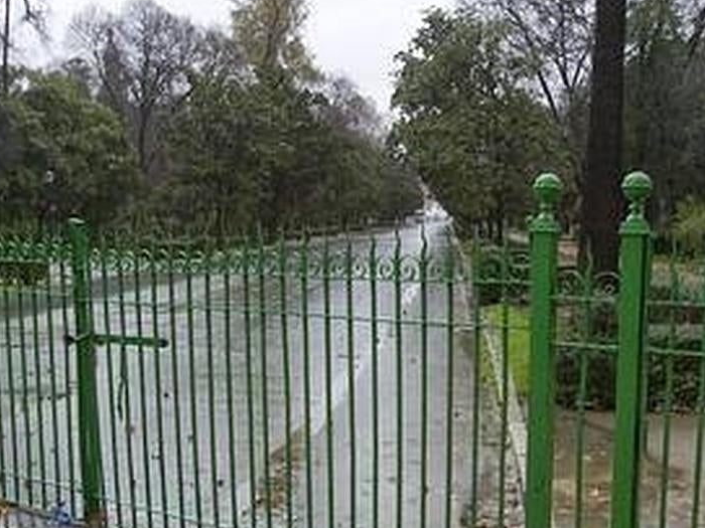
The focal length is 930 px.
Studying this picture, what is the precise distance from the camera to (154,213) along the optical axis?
1229 inches

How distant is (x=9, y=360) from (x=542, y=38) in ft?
118

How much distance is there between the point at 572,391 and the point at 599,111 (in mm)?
5123

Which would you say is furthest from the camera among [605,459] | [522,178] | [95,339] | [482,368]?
[522,178]

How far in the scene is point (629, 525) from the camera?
3597 millimetres

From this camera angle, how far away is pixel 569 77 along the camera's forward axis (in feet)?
127

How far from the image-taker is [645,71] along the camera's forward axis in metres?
29.3

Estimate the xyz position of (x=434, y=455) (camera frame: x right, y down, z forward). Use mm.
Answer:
(664, 1538, 7471)

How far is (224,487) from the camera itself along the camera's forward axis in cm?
660

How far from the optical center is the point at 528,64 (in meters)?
29.3

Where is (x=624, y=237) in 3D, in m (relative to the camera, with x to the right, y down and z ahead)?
(1.03, -0.10, 3.50)

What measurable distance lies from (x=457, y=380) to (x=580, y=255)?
18.4 ft

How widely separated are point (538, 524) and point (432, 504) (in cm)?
229

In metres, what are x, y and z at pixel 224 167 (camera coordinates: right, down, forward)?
(-4.21, -3.19, 30.89)

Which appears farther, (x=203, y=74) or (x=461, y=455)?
(x=203, y=74)

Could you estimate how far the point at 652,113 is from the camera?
98.0ft

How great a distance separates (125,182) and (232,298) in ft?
106

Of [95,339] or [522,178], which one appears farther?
[522,178]

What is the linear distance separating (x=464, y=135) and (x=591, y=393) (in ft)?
65.2

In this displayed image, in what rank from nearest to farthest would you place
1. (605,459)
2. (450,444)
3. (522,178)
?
(450,444) < (605,459) < (522,178)

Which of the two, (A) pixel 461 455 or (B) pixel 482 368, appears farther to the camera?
(B) pixel 482 368

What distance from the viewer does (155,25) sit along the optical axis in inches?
2182

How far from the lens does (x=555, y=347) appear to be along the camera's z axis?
12.4ft
